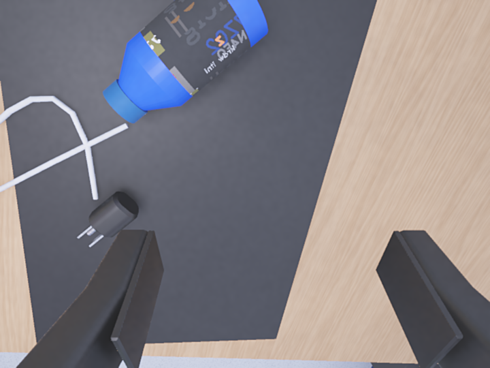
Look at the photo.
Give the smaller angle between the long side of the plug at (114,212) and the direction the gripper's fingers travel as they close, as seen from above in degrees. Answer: 38 degrees
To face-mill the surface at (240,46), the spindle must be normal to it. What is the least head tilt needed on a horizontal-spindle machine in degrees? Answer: 39 degrees
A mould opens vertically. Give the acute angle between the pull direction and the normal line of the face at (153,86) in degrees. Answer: 32 degrees
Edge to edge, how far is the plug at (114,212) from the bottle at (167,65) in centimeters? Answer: 7.0 cm
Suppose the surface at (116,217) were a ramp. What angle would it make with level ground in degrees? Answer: 0 degrees
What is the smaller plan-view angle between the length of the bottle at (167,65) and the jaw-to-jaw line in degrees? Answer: 38 degrees
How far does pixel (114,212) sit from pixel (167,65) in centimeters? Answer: 13.3 cm
